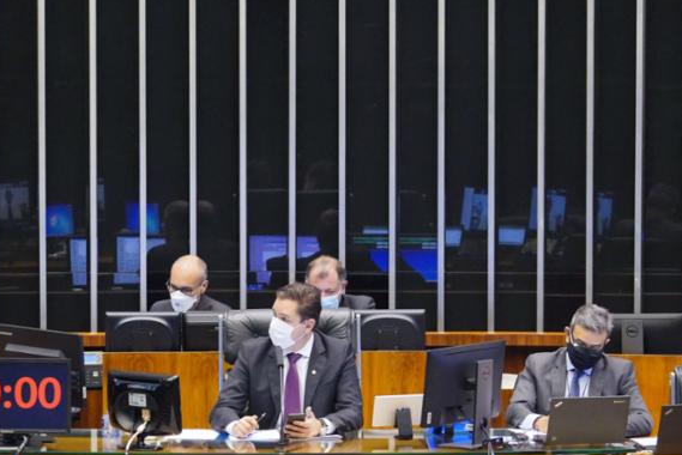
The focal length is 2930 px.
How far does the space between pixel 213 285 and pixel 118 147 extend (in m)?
1.11

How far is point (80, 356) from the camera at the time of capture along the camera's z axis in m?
11.3

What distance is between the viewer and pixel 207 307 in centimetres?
1539

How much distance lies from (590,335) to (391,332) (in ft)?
10.0

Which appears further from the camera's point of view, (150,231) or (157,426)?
(150,231)

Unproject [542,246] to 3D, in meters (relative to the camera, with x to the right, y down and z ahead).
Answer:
(1.32, 0.12, 19.16)

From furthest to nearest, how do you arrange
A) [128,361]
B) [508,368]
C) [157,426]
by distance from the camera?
[508,368], [128,361], [157,426]

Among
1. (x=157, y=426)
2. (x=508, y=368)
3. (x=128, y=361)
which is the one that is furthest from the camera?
(x=508, y=368)

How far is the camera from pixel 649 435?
10941mm

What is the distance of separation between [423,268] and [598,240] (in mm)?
1164

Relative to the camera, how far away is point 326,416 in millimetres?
11316

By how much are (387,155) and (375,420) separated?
905cm

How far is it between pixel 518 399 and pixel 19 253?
8106mm

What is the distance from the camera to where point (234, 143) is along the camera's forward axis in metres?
19.4

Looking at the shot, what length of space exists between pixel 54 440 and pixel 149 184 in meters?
9.67

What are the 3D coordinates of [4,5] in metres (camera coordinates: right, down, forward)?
(-2.20, -1.45, 19.05)

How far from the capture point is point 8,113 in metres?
19.2

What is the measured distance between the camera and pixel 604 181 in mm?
19194

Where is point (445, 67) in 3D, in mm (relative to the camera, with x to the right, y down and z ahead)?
(686, -1053, 19280)

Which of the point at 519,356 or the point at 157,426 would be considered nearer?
the point at 157,426

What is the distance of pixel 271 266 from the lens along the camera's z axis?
19.4 m

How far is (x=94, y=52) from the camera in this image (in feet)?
62.3

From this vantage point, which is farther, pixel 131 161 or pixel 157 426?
pixel 131 161
